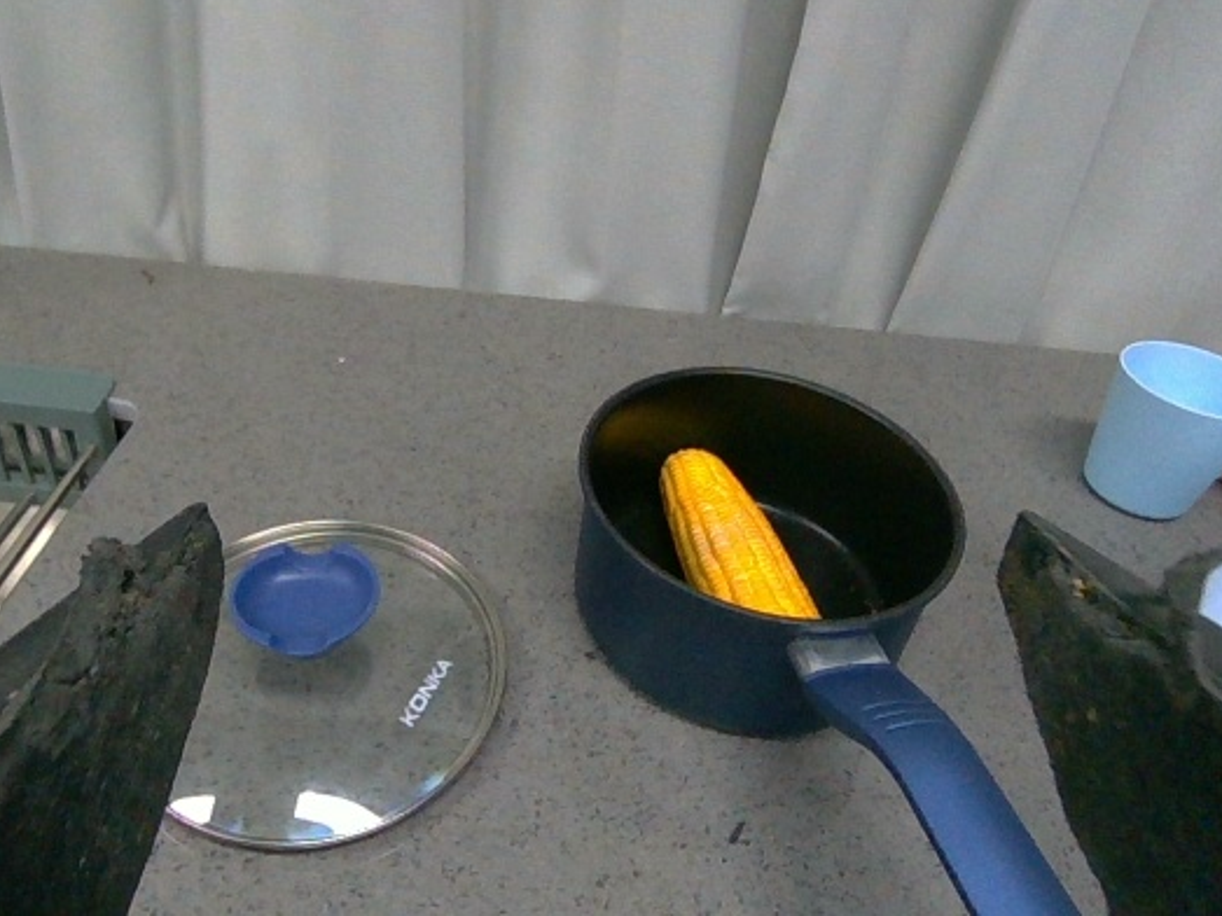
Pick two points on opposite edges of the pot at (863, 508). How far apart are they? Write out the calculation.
True size: about 13.4 cm
Edge pixels: (789, 734), (952, 486)
Size in pixels = sqrt((952 - 789)^2 + (734 - 486)^2) = 297 px
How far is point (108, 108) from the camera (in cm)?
66.0
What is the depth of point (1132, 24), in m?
0.562
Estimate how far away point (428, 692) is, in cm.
41.1
